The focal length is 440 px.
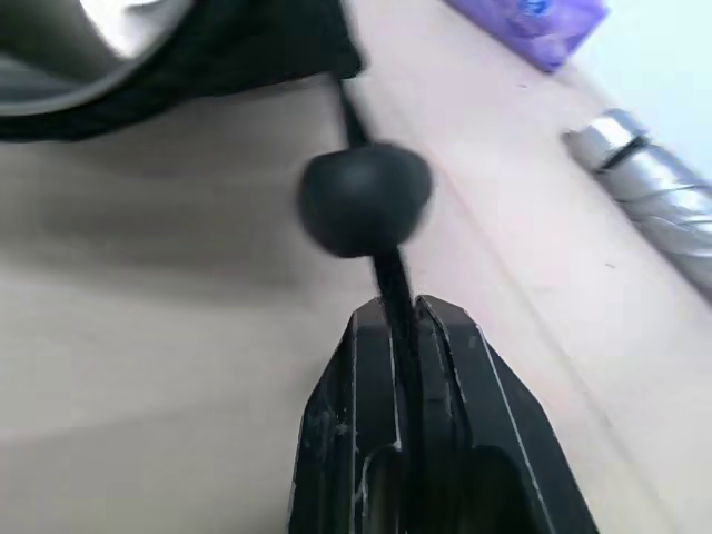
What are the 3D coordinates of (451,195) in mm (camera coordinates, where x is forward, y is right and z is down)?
(174, 40, -28)

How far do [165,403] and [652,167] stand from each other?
27.2 cm

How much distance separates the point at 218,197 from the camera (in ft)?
0.362

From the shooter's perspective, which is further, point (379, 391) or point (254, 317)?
point (254, 317)

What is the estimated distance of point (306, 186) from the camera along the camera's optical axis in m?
0.082

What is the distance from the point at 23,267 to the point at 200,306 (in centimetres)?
3.4

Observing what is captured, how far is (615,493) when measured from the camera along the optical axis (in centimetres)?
12.3

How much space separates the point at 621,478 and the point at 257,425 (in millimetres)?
109

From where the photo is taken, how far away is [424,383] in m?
0.067

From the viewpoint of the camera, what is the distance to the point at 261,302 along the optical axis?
10.1cm

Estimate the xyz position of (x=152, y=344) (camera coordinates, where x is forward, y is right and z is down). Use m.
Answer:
(0.085, -0.038, 0.015)

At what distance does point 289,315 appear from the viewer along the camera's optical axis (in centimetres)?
10.2

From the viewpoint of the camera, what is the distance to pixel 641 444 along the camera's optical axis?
14.0 centimetres

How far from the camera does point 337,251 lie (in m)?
0.076

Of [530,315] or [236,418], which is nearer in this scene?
[236,418]

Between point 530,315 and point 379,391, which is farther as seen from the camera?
point 530,315

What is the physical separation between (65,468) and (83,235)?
48 mm

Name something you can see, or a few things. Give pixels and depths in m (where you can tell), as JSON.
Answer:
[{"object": "thin black drawstring cord", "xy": [389, 278]}, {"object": "round black bead", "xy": [364, 197], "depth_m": 0.075}]
